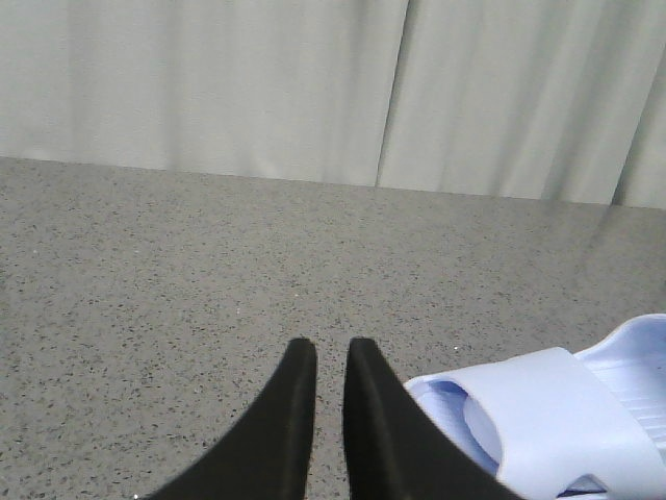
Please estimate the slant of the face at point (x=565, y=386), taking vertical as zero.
81 deg.
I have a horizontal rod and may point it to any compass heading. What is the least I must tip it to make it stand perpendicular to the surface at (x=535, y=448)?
59 deg.
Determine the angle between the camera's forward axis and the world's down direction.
62 deg.
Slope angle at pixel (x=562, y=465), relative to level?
53 deg.
